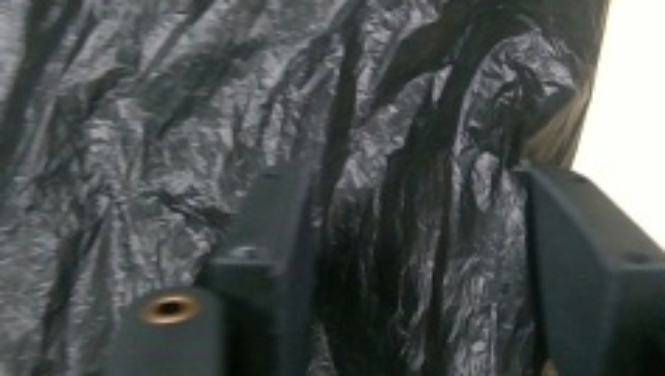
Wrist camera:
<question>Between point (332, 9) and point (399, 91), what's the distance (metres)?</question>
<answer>about 0.024m</answer>
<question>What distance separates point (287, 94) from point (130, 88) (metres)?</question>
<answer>about 0.033m</answer>
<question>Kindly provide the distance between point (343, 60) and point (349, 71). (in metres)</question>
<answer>about 0.003m</answer>
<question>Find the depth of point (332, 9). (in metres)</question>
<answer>about 0.121m</answer>
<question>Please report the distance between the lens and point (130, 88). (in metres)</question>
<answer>about 0.122m</answer>
